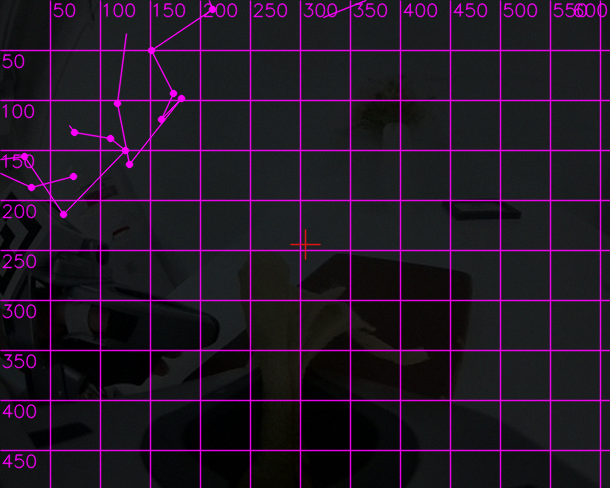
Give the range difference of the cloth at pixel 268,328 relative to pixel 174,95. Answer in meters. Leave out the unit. -0.504
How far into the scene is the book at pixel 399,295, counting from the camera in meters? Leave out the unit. 0.175
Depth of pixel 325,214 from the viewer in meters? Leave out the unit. 0.612
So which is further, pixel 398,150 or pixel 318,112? pixel 318,112
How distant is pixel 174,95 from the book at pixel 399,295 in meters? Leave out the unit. 0.915
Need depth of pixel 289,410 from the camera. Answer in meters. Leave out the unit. 0.077
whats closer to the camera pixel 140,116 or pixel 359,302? pixel 359,302
